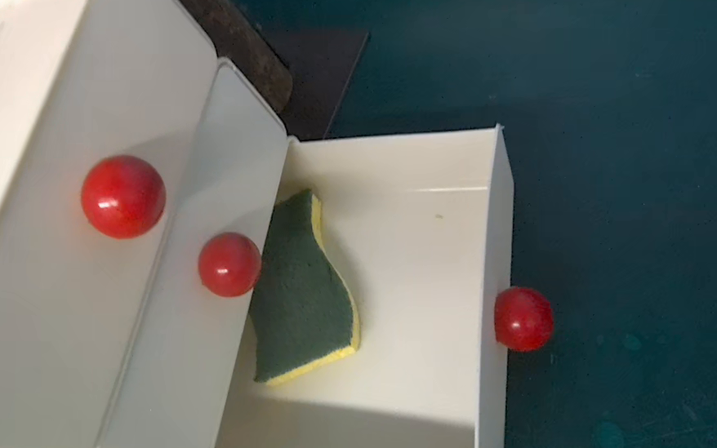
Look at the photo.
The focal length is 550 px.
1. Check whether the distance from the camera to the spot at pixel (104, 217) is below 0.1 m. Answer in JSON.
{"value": false}
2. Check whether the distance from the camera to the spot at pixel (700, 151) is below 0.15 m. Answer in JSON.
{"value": false}
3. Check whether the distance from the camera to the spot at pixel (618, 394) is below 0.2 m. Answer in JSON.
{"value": false}
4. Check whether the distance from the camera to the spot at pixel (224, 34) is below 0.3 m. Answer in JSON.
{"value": false}
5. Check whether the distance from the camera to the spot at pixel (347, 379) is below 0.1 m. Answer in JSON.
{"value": false}
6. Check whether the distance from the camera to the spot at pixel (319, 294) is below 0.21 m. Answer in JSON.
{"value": false}
